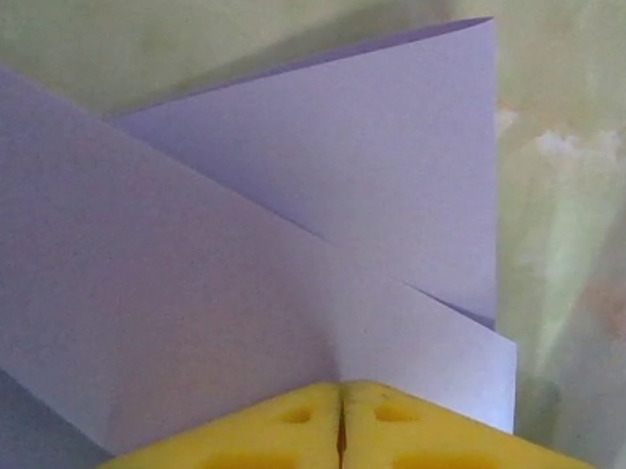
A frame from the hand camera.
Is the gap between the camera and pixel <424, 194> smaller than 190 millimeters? yes
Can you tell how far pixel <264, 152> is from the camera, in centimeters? 7.5 centimeters
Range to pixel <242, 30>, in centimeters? 7.2 centimeters
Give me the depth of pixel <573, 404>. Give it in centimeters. 15.7 centimeters
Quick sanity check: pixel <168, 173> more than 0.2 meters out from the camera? no
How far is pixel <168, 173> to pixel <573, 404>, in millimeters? 128 millimeters
